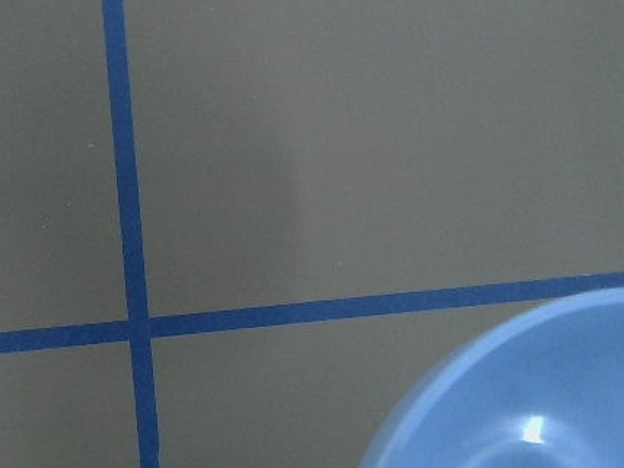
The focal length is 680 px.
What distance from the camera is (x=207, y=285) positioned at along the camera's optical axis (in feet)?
1.099

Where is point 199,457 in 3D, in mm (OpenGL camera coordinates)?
(-56, -110, -336)

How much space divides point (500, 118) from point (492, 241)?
6.4 cm

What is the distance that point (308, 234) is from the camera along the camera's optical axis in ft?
1.119

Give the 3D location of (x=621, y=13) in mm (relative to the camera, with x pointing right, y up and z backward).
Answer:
(163, 116, -361)

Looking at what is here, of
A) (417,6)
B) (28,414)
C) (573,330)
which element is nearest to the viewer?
(573,330)

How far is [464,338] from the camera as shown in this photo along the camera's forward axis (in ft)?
1.158

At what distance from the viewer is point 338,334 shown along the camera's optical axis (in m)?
0.344

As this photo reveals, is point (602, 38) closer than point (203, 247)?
No

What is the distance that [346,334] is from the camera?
345mm

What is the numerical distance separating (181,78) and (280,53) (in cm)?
5.1

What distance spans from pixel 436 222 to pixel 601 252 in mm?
90

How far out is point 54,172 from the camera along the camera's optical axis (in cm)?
32.4

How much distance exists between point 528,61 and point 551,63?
0.013 metres

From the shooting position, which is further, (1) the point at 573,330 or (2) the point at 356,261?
(2) the point at 356,261

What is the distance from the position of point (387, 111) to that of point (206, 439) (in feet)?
0.616

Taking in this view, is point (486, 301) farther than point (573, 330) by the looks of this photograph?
Yes

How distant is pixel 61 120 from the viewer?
0.324m

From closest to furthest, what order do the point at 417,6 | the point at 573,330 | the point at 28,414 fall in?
the point at 573,330 < the point at 28,414 < the point at 417,6

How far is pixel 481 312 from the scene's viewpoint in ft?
1.162

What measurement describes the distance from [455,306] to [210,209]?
13.5 centimetres

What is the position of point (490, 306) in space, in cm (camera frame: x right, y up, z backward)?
(9.2, -3.8, -35.5)

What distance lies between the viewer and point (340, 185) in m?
0.343
